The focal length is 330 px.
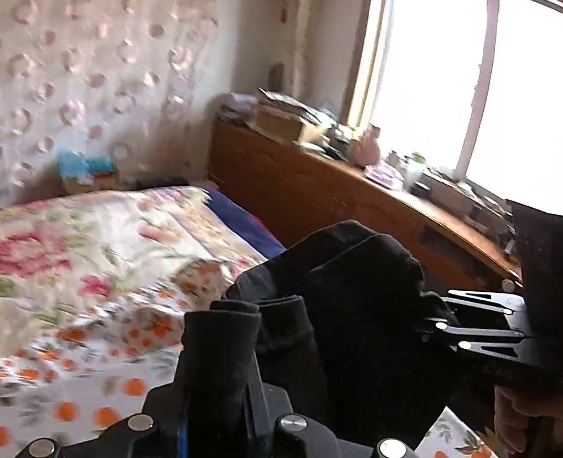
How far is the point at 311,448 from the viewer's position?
0.062 metres

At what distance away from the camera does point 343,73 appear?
1.841 meters

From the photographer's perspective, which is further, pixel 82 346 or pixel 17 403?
pixel 82 346

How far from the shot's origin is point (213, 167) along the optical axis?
2141 mm

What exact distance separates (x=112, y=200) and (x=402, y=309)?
124.1 centimetres

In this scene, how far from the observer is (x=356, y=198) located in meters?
1.459

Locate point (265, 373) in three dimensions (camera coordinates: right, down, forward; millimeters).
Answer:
(-5, 62, 131)

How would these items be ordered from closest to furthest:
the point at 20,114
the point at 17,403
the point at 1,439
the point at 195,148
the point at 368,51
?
1. the point at 1,439
2. the point at 17,403
3. the point at 20,114
4. the point at 368,51
5. the point at 195,148

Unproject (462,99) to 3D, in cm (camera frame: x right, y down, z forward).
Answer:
(99.3, -72.0, 146.1)

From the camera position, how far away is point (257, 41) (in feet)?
6.747

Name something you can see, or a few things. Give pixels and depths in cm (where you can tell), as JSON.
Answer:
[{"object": "orange-print sheet", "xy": [15, 434], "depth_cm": 15.8}, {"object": "black garment", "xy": [352, 318]}]

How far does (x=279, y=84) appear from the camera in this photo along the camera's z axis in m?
2.109

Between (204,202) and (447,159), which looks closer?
(204,202)

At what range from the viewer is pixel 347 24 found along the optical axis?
176.7cm

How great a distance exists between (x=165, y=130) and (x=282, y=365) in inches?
79.22

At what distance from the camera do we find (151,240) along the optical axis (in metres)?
0.988

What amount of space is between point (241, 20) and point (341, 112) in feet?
3.058
